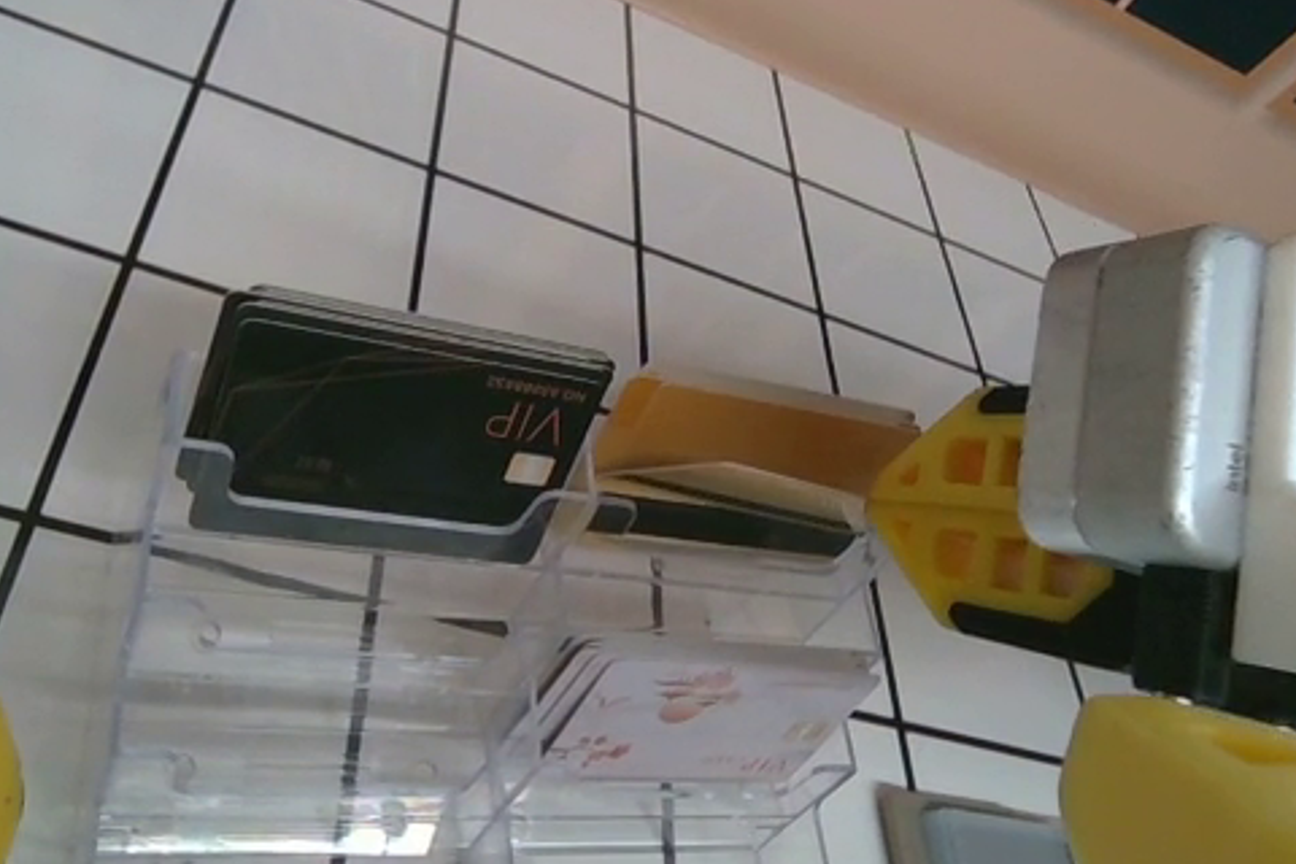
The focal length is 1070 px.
Of the two ends of the x-interval covering the pale card at (695, 716) and the black card at (398, 419), which, right or left, is set by the pale card at (695, 716)? right
In a left-right flipped copy of this picture, which side would the pale card at (695, 716) be on relative to the black card at (398, 419), left or right? left
